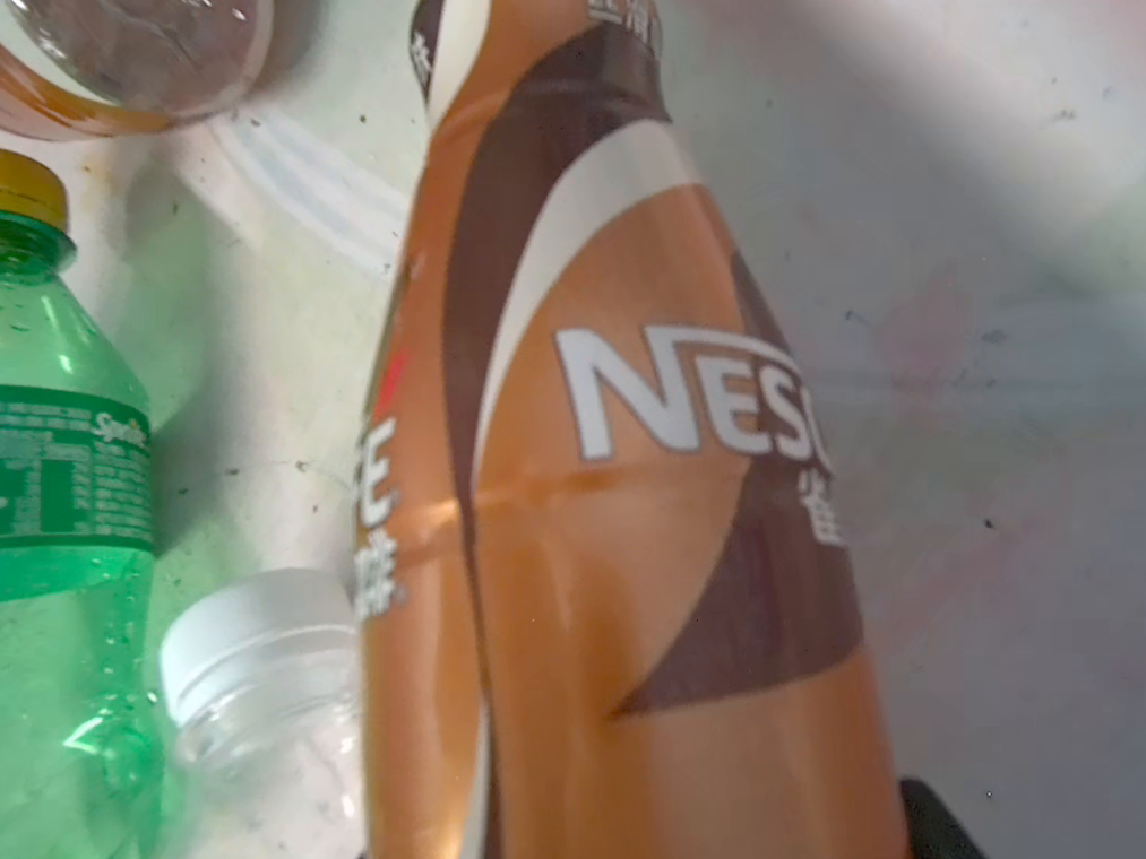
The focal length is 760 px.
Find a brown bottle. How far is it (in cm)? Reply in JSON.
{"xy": [520, 584], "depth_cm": 6.3}
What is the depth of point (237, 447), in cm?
18.5
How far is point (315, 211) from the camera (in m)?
0.19
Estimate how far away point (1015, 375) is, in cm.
12.0
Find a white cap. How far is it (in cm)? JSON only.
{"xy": [279, 617], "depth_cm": 13.6}
